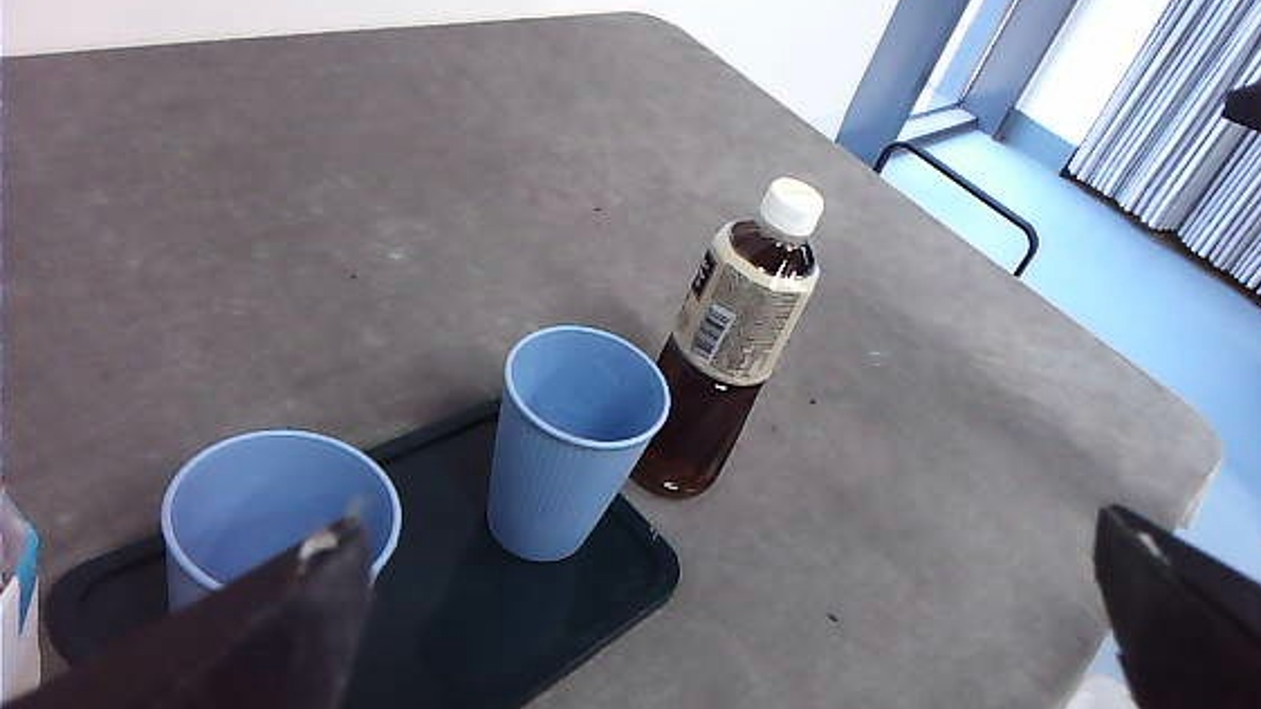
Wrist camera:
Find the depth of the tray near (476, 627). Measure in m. about 0.510m
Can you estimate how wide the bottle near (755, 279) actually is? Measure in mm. about 59mm
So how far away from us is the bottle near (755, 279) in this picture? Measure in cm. about 53.3cm
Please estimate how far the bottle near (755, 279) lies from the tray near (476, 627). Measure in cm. about 22.4cm
